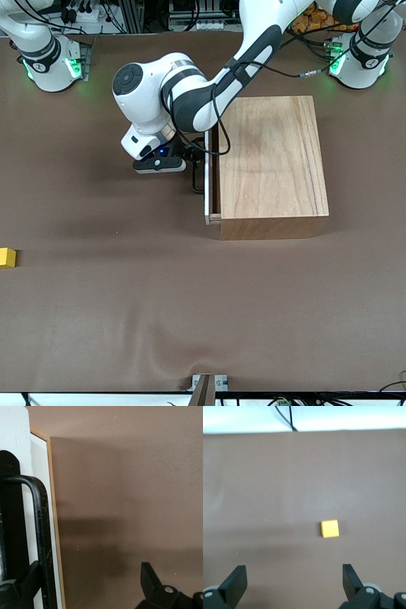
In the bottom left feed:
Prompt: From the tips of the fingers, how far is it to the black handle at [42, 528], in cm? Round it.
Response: 7 cm.

